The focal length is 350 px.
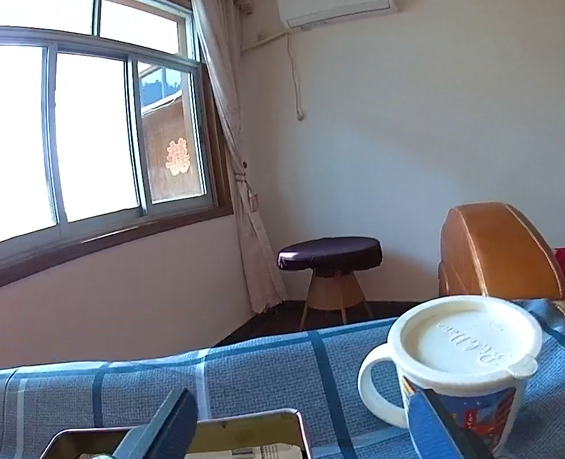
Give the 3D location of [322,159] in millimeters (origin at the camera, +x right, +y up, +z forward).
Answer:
(273, 488, 2396)

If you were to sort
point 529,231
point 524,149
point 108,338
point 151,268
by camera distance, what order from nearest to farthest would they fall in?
point 529,231
point 108,338
point 151,268
point 524,149

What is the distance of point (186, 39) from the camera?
86.66 inches

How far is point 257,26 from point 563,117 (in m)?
2.25

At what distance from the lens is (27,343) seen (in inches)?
39.69

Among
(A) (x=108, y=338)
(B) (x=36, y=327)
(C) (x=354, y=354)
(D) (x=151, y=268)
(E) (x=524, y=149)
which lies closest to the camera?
(C) (x=354, y=354)

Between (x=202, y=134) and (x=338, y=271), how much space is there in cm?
124.0

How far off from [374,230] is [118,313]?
5.483ft

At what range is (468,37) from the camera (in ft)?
6.09

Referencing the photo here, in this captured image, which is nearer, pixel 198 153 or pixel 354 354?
pixel 354 354

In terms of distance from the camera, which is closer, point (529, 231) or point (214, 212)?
point (529, 231)

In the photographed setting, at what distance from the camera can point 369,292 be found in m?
2.40

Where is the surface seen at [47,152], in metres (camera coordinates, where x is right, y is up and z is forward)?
(-1.006, 0.386, 1.250)

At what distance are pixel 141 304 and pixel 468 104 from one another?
7.340 ft

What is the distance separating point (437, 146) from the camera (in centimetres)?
207.3

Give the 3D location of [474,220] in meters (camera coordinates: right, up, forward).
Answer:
(0.661, 0.055, 1.096)

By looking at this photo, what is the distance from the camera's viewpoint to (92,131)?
1516mm

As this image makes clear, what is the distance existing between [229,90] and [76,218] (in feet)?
4.25

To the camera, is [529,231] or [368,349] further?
[529,231]

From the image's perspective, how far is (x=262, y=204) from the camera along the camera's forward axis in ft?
8.50

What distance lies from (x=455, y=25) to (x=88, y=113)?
225.2 cm

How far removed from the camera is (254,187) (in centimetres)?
259.4

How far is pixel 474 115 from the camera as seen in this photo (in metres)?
1.94
